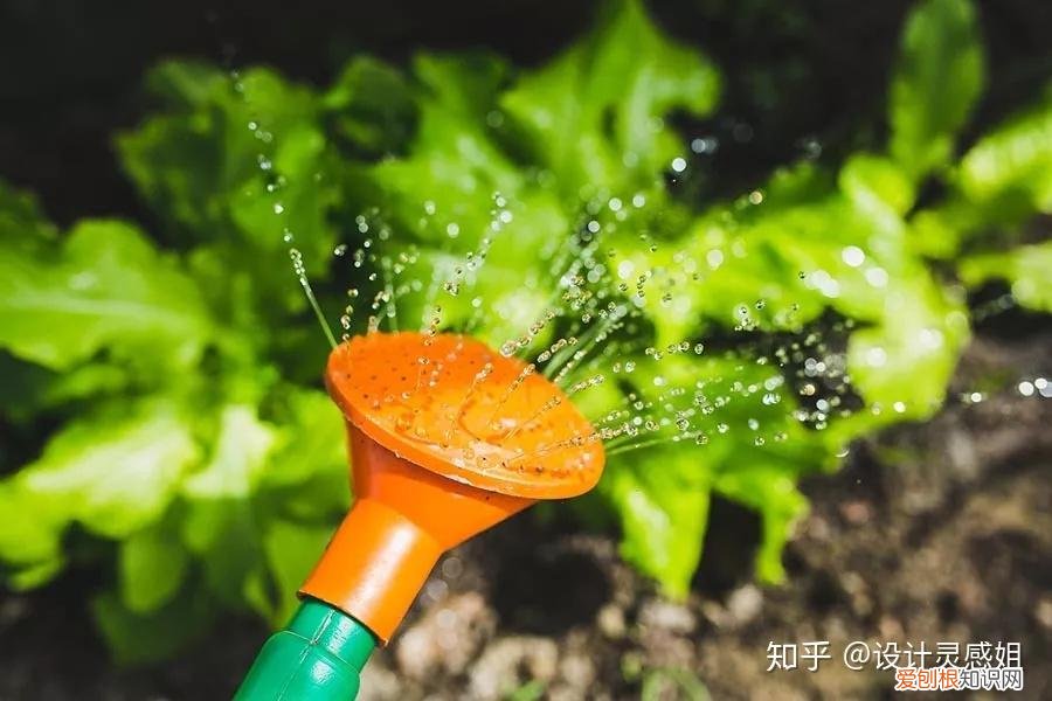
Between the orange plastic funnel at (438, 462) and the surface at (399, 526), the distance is 3 cm.
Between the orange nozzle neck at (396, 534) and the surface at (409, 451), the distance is 3 cm.
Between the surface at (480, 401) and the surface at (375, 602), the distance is 7 cm.
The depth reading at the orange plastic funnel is 43 cm.
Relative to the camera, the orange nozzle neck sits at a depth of 45 cm.
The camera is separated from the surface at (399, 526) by 45 cm.
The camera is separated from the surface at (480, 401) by 46 cm.
